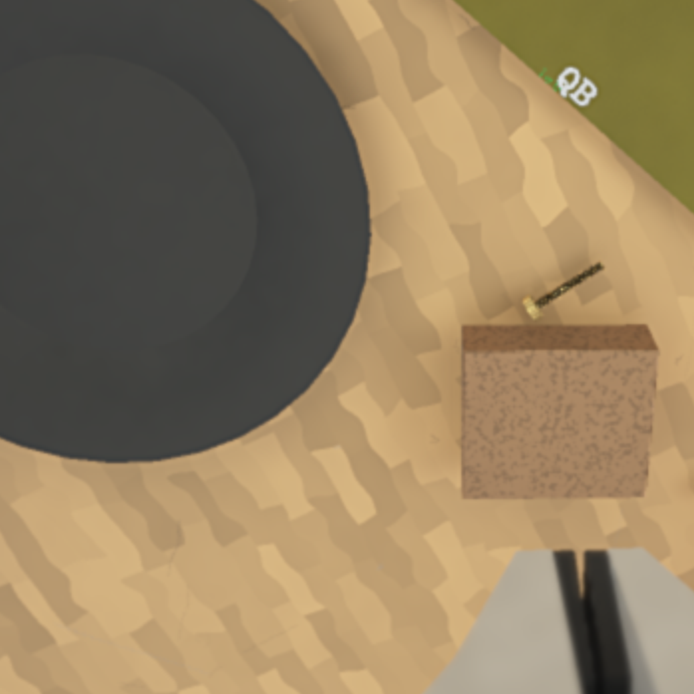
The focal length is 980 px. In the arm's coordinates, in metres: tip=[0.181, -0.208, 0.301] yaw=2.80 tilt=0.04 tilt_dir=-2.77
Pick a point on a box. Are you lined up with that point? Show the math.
Box: at (555, 410)
Spot straight below the gripper: (482, 117)
Error right in the picture ≈ 0.024 m
Error up in the picture ≈ -0.102 m
Picture right, in the arm's axes = (cos(yaw), sin(yaw)) = (cos(2.80), sin(2.80)) = (-0.942, 0.335)
Picture up, in the arm's axes = (-sin(yaw), cos(yaw)) = (-0.335, -0.942)
Move = error right × picture right + error up × picture up = 0.024 × (-0.942, 0.335) + (-0.102) × (-0.335, -0.942) = (0.012, 0.104) m
Goal = tip + move = (0.181, -0.208) + (0.012, 0.104) = (0.193, -0.104) m
Length of the move = √(0.012² + 0.104²) = 0.105 m
Lined up (within 0.02 m)? 0.105 ≥ 0.02, so no
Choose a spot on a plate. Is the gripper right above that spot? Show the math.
Plate: at (94, 193)
Spot straight below the gripper: (482, 117)
Error right in the picture ≈ -0.134 m
Error up in the picture ≈ -0.022 m
Picture right, in the arm's axes = (cos(yaw), sin(yaw)) = (cos(2.80), sin(2.80)) = (-0.942, 0.335)
Picture up, in the arm's axes = (-sin(yaw), cos(yaw)) = (-0.335, -0.942)
Move = error right × picture right + error up × picture up = -0.134 × (-0.942, 0.335) + (-0.022) × (-0.335, -0.942) = (0.134, -0.024) m
Goal = tip + move = (0.181, -0.208) + (0.134, -0.024) = (0.315, -0.232) m
Length of the move = √(0.134² + (-0.024)²) = 0.136 m
Lined up (within 0.02 m)? 0.136 ≥ 0.02, so no
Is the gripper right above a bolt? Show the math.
Bolt: at (557, 291)
Spot straight below the gripper: (482, 117)
Error right in the picture ≈ 0.025 m
Error up in the picture ≈ -0.062 m
Picture right, in the arm's axes = (cos(yaw), sin(yaw)) = (cos(2.80), sin(2.80)) = (-0.942, 0.335)
Picture up, in the arm's axes = (-sin(yaw), cos(yaw)) = (-0.335, -0.942)
Move = error right × picture right + error up × picture up = 0.025 × (-0.942, 0.335) + (-0.062) × (-0.335, -0.942) = (-0.003, 0.067) m
Goal = tip + move = (0.181, -0.208) + (-0.003, 0.067) = (0.178, -0.141) m
Length of the move = √((-0.003)² + 0.067²) = 0.067 m
Lined up (within 0.02 m)? 0.067 ≥ 0.02, so no
